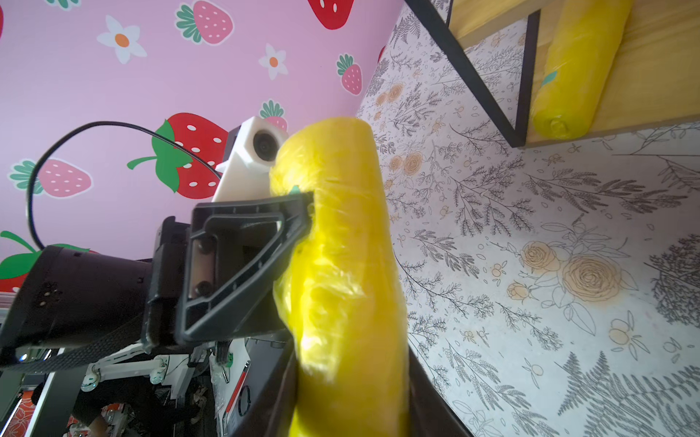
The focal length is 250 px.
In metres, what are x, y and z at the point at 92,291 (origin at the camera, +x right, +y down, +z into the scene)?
(-0.152, 0.043, 0.147)

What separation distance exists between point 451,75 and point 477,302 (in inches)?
13.10

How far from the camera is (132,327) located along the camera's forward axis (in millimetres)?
163

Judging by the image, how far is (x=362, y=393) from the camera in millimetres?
70

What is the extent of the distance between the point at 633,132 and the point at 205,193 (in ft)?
2.21

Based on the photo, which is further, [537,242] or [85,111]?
[85,111]

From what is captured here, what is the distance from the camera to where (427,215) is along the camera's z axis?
1.196 ft

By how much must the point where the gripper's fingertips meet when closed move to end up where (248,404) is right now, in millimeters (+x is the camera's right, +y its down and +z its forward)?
(-238, 387, 509)

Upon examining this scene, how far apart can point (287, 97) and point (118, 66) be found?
30.3 centimetres

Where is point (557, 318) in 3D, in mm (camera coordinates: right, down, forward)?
(196, 90, 225)

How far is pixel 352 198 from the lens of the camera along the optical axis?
0.09 metres

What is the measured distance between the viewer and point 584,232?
227 mm

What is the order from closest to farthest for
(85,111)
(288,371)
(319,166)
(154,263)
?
(288,371) < (319,166) < (154,263) < (85,111)

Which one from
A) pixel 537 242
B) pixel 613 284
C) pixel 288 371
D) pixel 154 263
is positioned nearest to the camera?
pixel 288 371

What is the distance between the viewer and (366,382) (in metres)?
0.07

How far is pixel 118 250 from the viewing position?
20.33 inches

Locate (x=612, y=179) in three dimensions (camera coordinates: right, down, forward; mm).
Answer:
(244, -29, 223)

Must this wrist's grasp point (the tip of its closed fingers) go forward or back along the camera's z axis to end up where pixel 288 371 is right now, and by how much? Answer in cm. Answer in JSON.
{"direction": "back", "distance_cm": 2.0}

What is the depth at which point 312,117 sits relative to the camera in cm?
62.3

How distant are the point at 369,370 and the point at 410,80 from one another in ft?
1.70

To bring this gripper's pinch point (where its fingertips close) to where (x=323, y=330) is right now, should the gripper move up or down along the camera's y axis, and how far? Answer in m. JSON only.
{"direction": "up", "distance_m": 0.017}

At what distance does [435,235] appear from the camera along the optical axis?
0.35m

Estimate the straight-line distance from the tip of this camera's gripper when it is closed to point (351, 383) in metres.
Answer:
0.03

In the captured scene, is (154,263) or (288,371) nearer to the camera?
(288,371)

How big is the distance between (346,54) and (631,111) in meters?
0.55

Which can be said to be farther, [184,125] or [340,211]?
[184,125]
